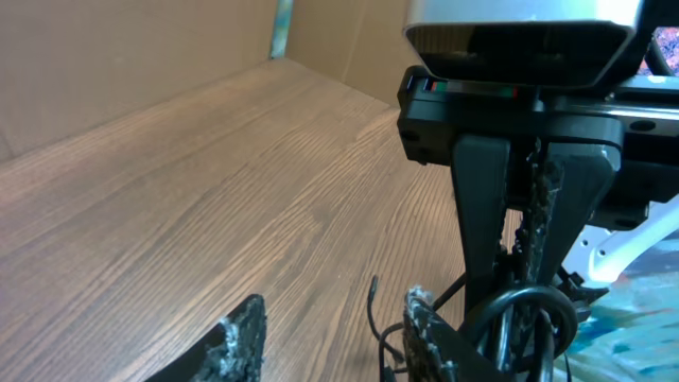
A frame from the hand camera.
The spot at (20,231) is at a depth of 441 mm.
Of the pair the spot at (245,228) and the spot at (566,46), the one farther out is the spot at (245,228).
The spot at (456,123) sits 122 mm from the camera.
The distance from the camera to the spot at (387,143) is 844 mm.
